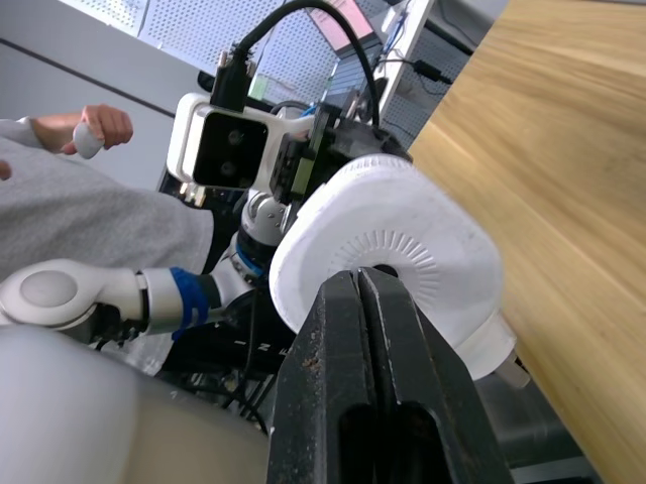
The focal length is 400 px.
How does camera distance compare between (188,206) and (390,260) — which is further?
(188,206)

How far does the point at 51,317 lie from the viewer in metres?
0.31

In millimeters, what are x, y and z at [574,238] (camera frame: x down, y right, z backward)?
(-3, 206, -316)

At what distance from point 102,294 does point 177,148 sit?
0.685ft

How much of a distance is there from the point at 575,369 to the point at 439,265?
9.47 inches

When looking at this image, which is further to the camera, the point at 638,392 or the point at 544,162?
the point at 544,162

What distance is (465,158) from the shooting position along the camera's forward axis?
0.48 m

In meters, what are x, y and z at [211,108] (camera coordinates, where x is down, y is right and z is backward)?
(-0.069, -0.058, -0.201)

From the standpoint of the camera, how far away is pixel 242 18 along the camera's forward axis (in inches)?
43.86

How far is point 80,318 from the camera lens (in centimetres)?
33.3

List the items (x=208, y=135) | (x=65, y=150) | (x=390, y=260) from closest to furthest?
(x=390, y=260) < (x=208, y=135) < (x=65, y=150)

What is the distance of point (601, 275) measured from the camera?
288 mm

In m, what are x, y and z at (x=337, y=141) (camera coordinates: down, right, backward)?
(-0.054, 0.008, -0.210)

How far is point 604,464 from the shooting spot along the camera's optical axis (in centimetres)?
24.5

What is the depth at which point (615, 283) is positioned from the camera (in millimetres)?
277

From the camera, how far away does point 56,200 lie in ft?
2.24

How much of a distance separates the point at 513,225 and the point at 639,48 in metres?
0.18

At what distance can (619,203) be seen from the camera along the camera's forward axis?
29.4cm

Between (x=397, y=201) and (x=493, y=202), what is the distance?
350 millimetres

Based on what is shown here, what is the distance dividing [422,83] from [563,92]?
0.61 m

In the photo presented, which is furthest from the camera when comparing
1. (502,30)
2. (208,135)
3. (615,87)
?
(502,30)

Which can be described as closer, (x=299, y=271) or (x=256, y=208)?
(x=299, y=271)

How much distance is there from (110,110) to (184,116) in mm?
732
